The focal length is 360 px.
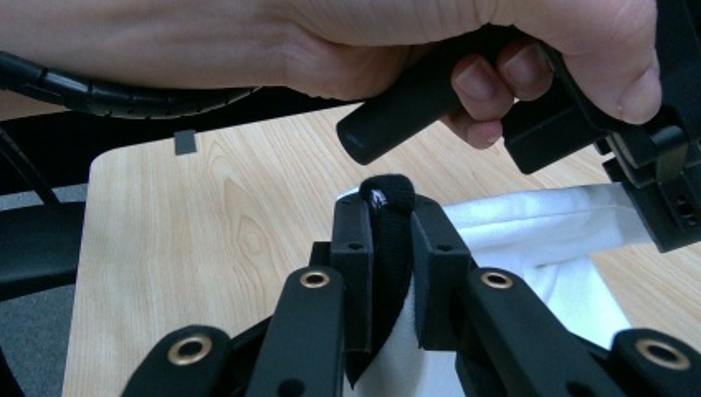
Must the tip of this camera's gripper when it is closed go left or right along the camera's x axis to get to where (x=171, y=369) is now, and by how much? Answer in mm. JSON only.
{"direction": "left", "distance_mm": 34}

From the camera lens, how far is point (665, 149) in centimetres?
10.1

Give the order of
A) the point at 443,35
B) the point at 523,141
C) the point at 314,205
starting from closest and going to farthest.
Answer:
the point at 443,35, the point at 523,141, the point at 314,205

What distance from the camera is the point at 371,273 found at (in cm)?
7.6

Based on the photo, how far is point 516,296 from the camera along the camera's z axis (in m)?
0.066

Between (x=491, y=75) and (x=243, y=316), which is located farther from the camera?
(x=243, y=316)

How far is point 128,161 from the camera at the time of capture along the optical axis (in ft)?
1.209

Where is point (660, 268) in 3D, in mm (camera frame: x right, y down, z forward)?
(248, 57, 285)

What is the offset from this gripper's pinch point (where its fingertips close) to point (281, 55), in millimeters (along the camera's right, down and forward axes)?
(-32, -55, 9)

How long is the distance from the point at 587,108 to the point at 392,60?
6.8cm

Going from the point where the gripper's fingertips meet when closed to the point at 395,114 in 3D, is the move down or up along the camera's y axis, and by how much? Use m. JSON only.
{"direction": "up", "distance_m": 0.041}

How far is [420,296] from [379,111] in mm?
91

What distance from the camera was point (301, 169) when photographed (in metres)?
0.366

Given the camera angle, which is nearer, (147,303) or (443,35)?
(443,35)

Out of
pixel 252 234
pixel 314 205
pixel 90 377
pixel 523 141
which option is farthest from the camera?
pixel 314 205

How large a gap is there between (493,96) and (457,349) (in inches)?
3.70

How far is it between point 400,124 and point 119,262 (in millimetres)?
243

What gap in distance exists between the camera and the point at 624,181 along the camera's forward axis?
0.146 metres

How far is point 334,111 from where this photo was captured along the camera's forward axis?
0.460m

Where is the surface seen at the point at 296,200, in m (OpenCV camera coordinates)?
(-0.048, 0.003, 0.329)

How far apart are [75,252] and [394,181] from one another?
309 mm

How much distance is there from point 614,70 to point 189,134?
0.404 meters

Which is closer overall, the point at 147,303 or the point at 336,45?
the point at 336,45

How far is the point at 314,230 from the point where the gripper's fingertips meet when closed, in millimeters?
195

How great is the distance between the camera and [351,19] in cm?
10.7

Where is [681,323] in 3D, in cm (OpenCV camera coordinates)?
(23.0, 8.7, 24.8)

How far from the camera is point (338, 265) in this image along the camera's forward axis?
0.075 metres
